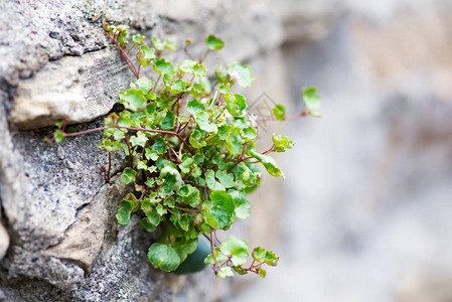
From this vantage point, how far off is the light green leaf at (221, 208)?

18.4 inches.

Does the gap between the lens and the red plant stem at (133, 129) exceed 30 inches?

Nope.

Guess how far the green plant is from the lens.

19.4 inches.

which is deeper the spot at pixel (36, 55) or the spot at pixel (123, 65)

The spot at pixel (123, 65).

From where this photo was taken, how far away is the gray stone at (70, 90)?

18.1 inches.

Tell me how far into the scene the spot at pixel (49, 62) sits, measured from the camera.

17.9 inches.

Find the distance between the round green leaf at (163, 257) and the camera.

19.0 inches.

